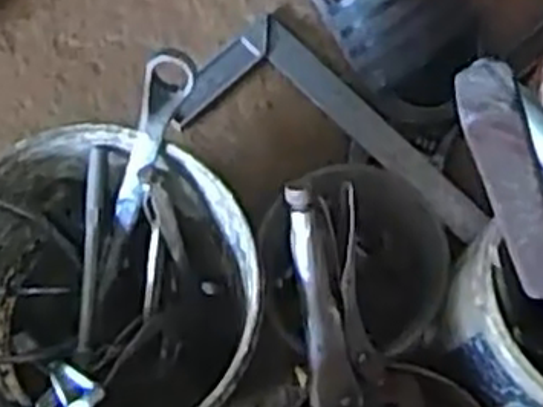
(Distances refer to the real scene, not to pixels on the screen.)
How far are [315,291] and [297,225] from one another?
4.5 cm

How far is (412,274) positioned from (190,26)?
0.913 feet

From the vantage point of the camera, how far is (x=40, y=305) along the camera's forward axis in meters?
0.749

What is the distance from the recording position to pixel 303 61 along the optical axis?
812 millimetres

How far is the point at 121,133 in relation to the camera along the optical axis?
613 mm

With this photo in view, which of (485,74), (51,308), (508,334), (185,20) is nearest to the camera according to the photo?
(485,74)

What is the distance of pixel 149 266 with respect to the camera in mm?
635

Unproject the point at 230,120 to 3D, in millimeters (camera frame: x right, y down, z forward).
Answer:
(-34, -68, 810)

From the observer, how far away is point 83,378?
56.3 centimetres

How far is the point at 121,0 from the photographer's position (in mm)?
837

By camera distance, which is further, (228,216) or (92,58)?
(92,58)

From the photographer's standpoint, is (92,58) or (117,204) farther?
(92,58)

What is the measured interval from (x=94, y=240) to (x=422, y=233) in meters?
0.264

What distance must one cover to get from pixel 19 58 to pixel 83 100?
0.067 m

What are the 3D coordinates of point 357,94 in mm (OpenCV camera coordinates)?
(70, -89, 804)

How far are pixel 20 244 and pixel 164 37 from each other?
228 mm

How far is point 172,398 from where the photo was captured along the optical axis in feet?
2.204

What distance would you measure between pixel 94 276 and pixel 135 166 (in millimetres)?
78

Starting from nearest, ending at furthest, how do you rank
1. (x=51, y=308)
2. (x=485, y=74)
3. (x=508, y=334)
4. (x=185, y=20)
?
(x=485, y=74)
(x=508, y=334)
(x=51, y=308)
(x=185, y=20)

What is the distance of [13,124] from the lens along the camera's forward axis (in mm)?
800

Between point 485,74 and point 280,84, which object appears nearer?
point 485,74

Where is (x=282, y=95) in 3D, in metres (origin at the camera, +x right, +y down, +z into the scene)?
(0.009, -0.089, 0.813)

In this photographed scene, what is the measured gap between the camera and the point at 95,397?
1.821 ft
